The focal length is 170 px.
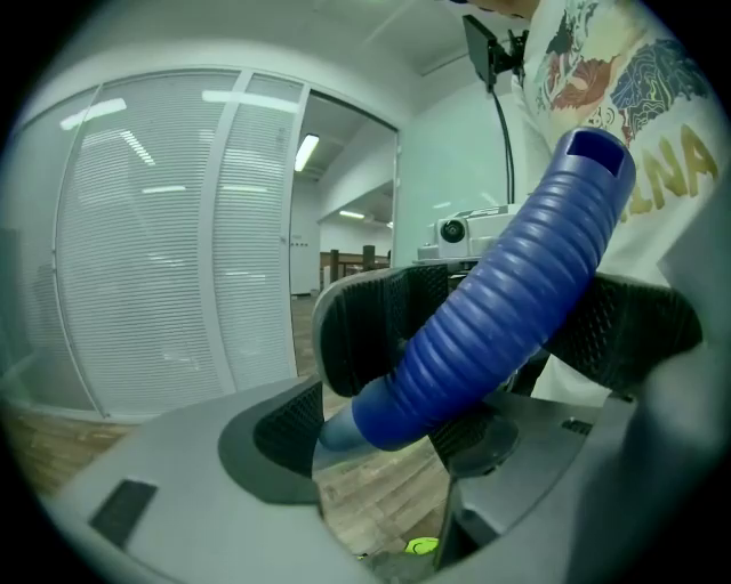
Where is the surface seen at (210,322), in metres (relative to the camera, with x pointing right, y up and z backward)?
(-0.975, -0.199, -0.822)

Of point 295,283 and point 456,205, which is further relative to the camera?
point 295,283

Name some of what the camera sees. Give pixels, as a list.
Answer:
- blue ribbed grip (492, 308)

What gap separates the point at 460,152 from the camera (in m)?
0.968

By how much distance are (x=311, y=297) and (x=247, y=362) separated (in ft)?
14.126

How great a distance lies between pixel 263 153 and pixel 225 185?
1.043ft

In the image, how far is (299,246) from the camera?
15.862 ft

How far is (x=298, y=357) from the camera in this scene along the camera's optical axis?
195.8cm

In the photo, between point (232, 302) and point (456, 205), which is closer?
point (232, 302)

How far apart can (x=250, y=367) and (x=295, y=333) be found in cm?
166.1

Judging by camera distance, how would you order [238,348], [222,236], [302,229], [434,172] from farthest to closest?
[302,229]
[434,172]
[238,348]
[222,236]

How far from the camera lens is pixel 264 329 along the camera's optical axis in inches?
41.33

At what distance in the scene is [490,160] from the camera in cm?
82.8

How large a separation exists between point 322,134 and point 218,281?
12.107 feet

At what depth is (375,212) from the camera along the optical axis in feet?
13.372

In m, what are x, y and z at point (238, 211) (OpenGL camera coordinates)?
(-0.796, 0.473, -0.836)

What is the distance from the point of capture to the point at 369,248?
291.0cm

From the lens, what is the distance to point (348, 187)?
3252 mm
